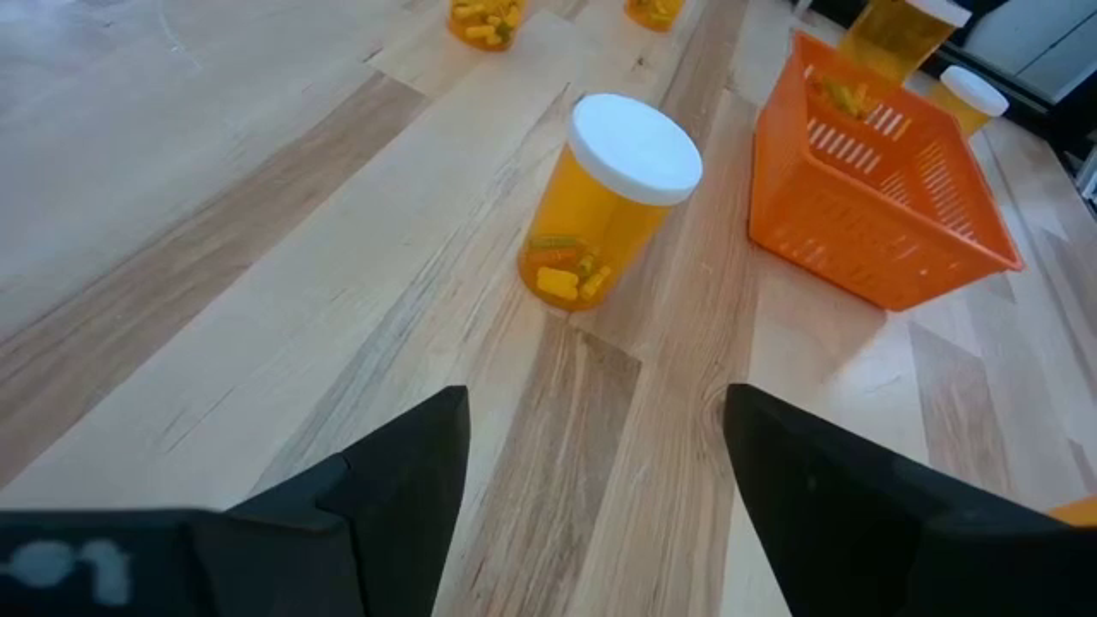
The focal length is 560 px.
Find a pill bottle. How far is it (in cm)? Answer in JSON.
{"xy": [626, 173], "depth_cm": 16.0}
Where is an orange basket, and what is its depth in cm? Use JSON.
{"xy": [875, 211], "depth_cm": 23.6}
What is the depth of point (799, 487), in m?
0.079
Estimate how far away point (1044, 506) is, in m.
0.241
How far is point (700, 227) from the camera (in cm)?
27.6
